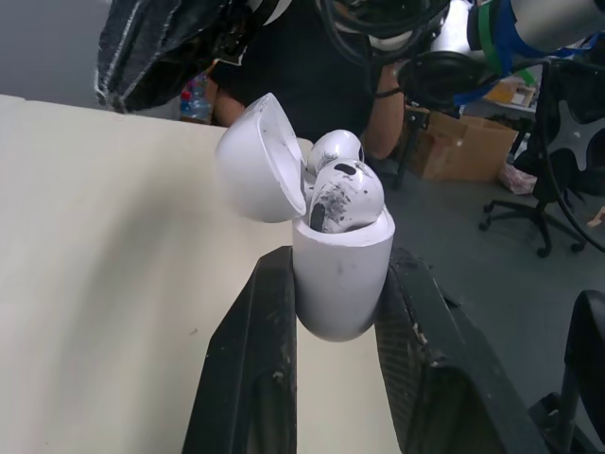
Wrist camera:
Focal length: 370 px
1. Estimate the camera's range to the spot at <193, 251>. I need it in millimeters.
274 millimeters
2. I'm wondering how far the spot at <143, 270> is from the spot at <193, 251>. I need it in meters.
0.040 meters
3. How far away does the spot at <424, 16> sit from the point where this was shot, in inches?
9.1 inches
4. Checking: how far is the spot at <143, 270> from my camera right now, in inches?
9.6 inches
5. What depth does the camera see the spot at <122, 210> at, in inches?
12.0 inches
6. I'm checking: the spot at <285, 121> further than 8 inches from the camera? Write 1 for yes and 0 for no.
0
